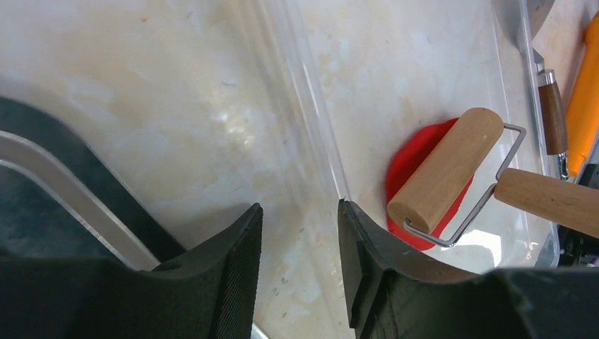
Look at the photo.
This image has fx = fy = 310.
Query: How far from the camera would you say the spot at (25, 172) is (cm)?
Result: 10.2 centimetres
Query: Nearer to camera: the spot at (321, 193), or the spot at (156, 86)?
Result: the spot at (156, 86)
Query: Is the distance from the camera to the spot at (156, 32) smaller than the distance from the camera to the spot at (285, 19)?
Result: yes
Query: i need the depth for the spot at (256, 243)
Measure in cm.
Result: 12.1 centimetres
